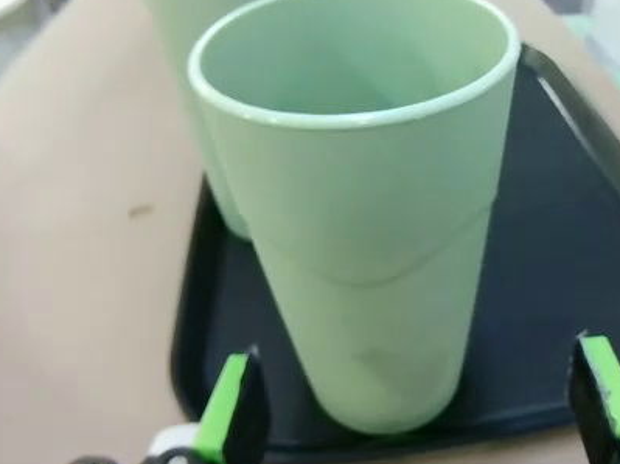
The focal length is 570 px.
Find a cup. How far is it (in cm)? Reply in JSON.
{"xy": [356, 95], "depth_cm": 19.5}
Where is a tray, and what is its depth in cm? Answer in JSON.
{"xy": [588, 253], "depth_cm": 28.4}
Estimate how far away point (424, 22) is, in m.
0.17
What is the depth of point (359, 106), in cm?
19.7
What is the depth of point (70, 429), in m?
0.22
